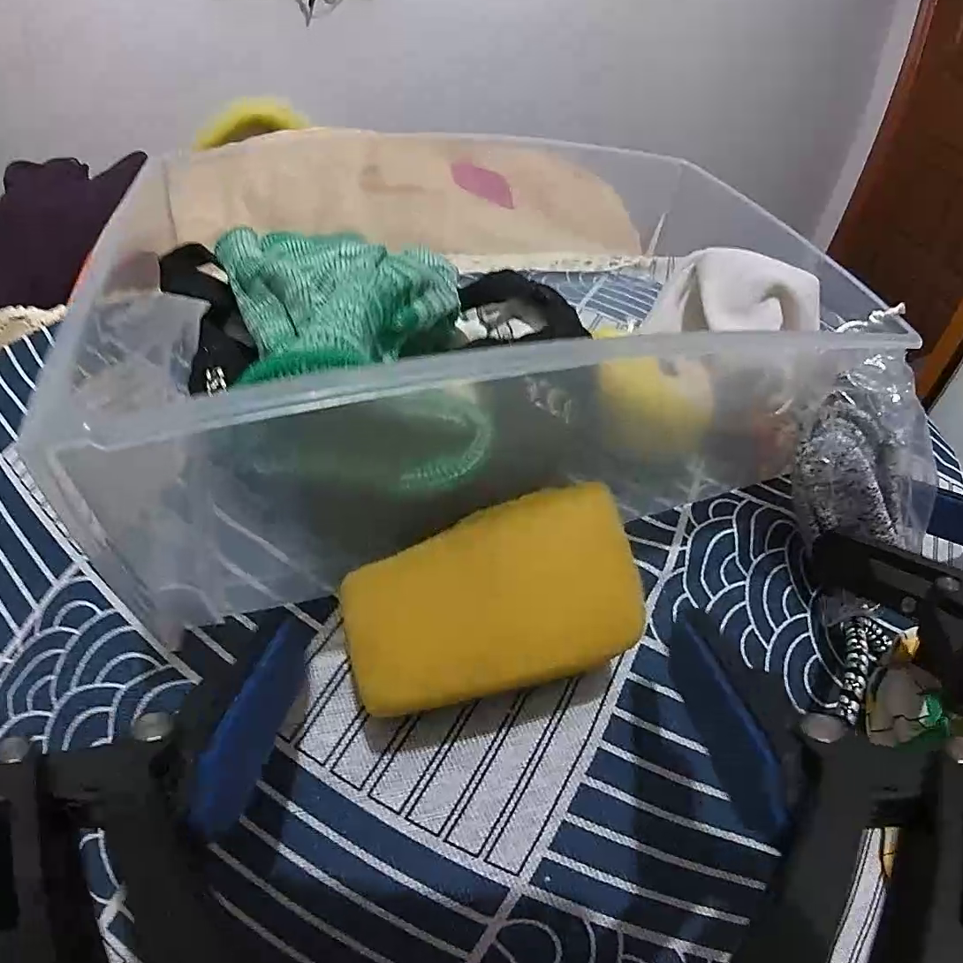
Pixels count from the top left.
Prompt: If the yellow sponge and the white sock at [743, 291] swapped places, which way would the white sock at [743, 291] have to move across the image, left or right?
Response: Left.

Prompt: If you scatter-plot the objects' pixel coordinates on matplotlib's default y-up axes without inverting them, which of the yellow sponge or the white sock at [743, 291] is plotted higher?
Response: The yellow sponge.

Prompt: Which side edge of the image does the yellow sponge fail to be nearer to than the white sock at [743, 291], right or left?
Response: Right.

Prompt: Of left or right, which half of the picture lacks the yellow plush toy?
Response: Left.

